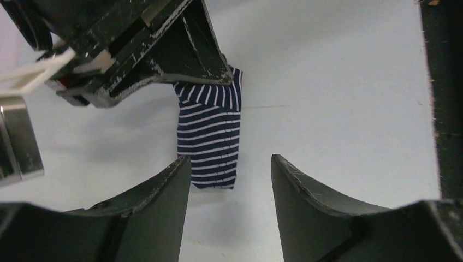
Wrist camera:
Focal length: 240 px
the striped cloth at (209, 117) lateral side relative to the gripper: left
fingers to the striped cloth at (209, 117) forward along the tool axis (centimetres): 5.3
